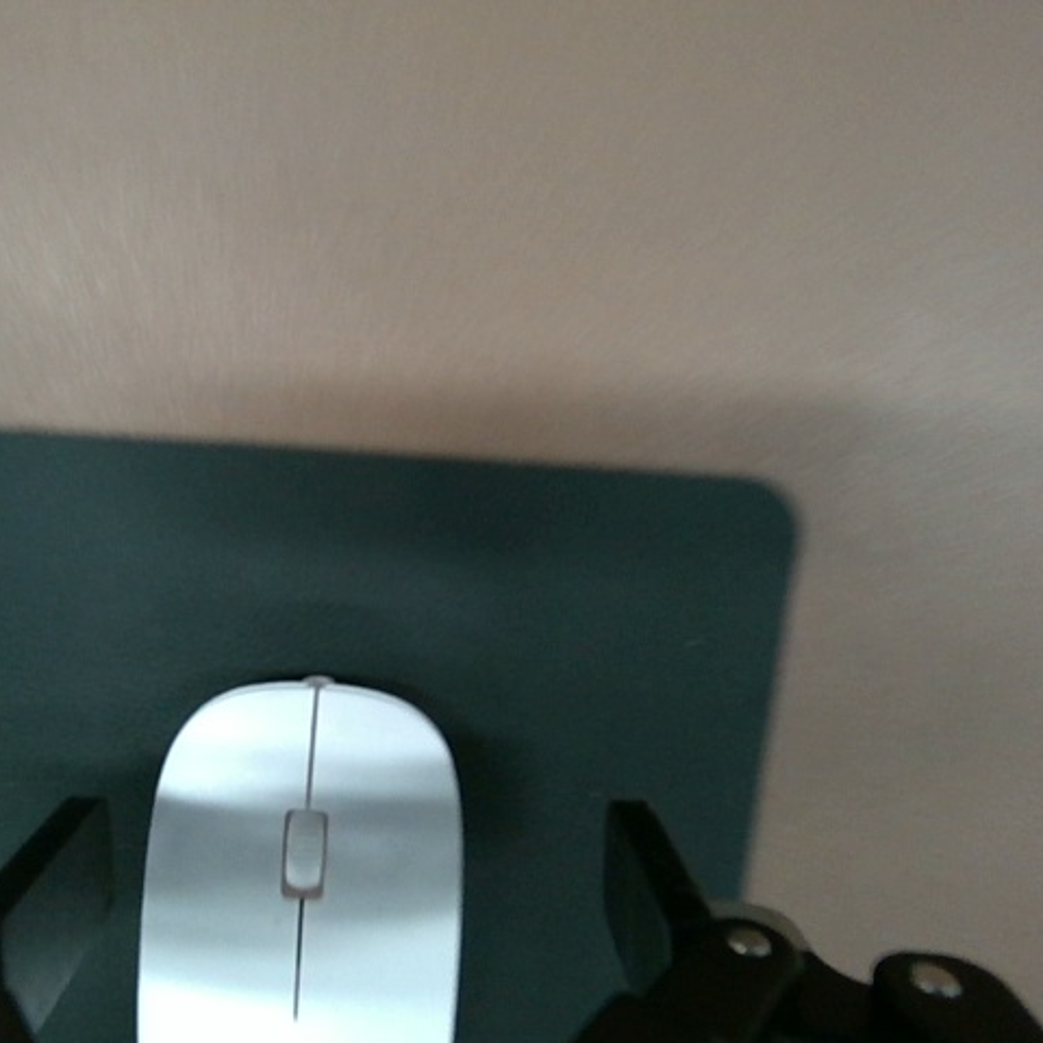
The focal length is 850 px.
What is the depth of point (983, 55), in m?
0.15
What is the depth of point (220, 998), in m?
0.15
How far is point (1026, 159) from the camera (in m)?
0.15
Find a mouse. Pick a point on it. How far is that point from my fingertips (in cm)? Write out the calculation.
Where the fingertips would meet: at (358, 849), depth ≈ 16.4 cm
Mouse: at (300, 913), depth ≈ 15.3 cm
Ahead = object depth − fingertip depth = 15.3 − 16.4 = -1.1 cm
Right of the fingertips ≈ -1.0 cm
Down from the fingertips ≈ 0.7 cm
Total distance = √(ahead² + right² + down²) = √((-1.1)² + (-1.0)² + 0.7²) = 1.6 cm
